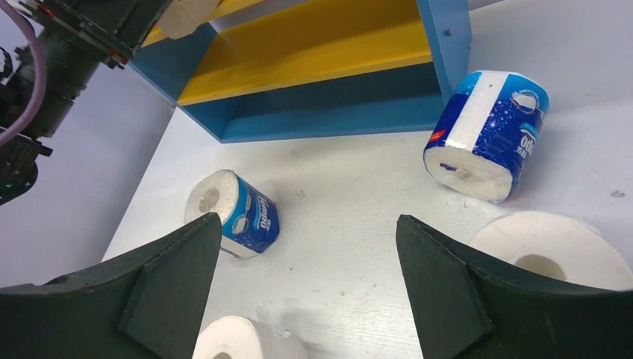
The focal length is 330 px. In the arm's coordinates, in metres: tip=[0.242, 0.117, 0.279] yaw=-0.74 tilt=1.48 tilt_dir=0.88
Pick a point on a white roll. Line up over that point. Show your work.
White roll: pixel (541, 241)
Where the gripper would land: (435, 322)
Gap right in the picture ~ 0.112 m
Gap up in the picture ~ 0.035 m
Picture right, in the arm's axes = (cos(yaw), sin(yaw)) = (cos(-0.74), sin(-0.74)) = (0.738, -0.674)
Picture up, in the arm's axes = (-sin(yaw), cos(yaw)) = (0.674, 0.738)
Move = gap right * picture right + gap up * picture up = 0.112 * (0.738, -0.674) + 0.035 * (0.674, 0.738) = (0.106, -0.050) m
Goal = tip + move = (0.242, 0.117) + (0.106, -0.050) = (0.348, 0.067) m
Distance to move = sqrt(0.106**2 + (-0.050)**2) = 0.117 m
Lined up before the move (within 0.02 m)? 0.117 >= 0.02, so no
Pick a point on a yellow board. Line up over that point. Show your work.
Yellow board: pixel (328, 39)
Where the gripper would land: (435, 322)
Gap right in the picture ~ -0.049 m
Gap up in the picture ~ 0.378 m
Picture right, in the arm's axes = (cos(yaw), sin(yaw)) = (cos(-0.74), sin(-0.74)) = (0.738, -0.674)
Picture up, in the arm's axes = (-sin(yaw), cos(yaw)) = (0.674, 0.738)
Move = gap right * picture right + gap up * picture up = -0.049 * (0.738, -0.674) + 0.378 * (0.674, 0.738) = (0.219, 0.312) m
Goal = tip + move = (0.242, 0.117) + (0.219, 0.312) = (0.461, 0.429) m
Distance to move = sqrt(0.219**2 + 0.312**2) = 0.381 m
Lined up before the move (within 0.02 m)? 0.381 >= 0.02, so no
